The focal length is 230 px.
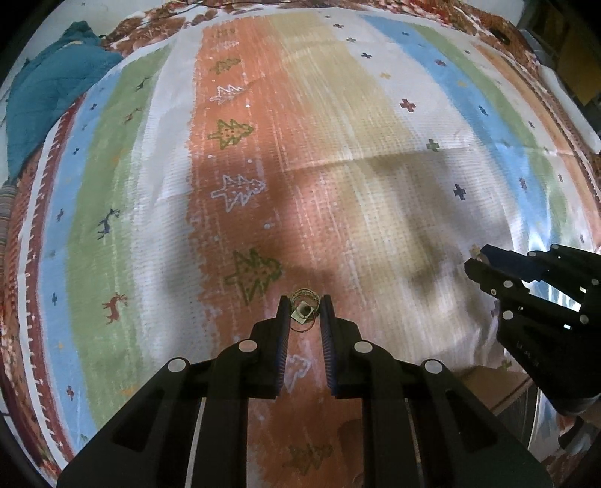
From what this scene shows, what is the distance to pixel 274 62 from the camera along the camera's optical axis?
0.217 meters

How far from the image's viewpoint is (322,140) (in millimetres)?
186

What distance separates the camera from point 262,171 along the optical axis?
176mm

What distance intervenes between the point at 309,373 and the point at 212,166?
177 millimetres

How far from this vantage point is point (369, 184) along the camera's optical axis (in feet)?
0.574

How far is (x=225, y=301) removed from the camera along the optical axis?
0.484ft

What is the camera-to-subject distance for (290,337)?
14.3 cm

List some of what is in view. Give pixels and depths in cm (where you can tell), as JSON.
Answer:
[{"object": "small square tag", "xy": [302, 312]}, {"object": "striped patterned cloth", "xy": [338, 113], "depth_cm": 19.5}]

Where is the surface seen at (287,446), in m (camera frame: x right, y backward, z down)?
(-0.012, -0.119, 0.141)

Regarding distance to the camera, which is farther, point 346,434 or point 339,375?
point 346,434

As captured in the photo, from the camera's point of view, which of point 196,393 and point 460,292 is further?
point 460,292

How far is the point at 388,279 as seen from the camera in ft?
0.512

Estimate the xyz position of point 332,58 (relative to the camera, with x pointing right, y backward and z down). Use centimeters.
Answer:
(3.5, -22.1, -24.2)

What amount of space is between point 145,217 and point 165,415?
175 mm

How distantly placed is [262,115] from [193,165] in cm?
8.1

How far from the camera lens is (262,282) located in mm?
152

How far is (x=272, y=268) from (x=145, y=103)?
28.0 centimetres

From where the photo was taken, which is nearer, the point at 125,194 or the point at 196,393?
the point at 196,393
